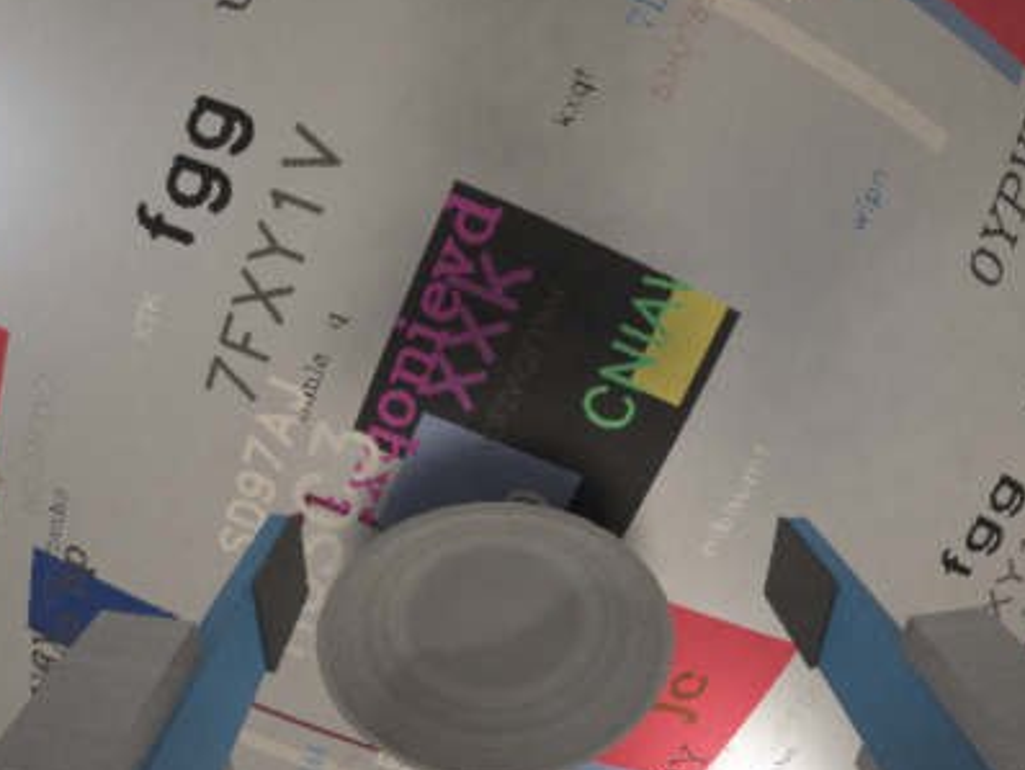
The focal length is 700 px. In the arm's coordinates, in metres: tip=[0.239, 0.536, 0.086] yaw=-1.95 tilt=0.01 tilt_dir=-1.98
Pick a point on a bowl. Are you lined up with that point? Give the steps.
Bowl: pixel (495, 642)
Going straight down, the gripper lands at: (525, 447)
Gap right in the image ≈ -0.007 m
Gap up in the image ≈ -0.061 m
Image right, in the arm's axes = (cos(yaw), sin(yaw)) = (cos(-1.95), sin(-1.95)) = (-0.370, -0.929)
Image up, in the arm's axes = (-sin(yaw), cos(yaw)) = (0.929, -0.370)
Move = gap right * image right + gap up * image up = -0.007 * (-0.370, -0.929) + (-0.061) * (0.929, -0.370) = (-0.054, 0.029) m
New position = tip + move = (0.239, 0.536) + (-0.054, 0.029) = (0.185, 0.565) m
Distance to move = sqrt((-0.054)^2 + 0.029^2) = 0.061 m
Lined up (within 0.02 m)? 0.061 >= 0.02, so no
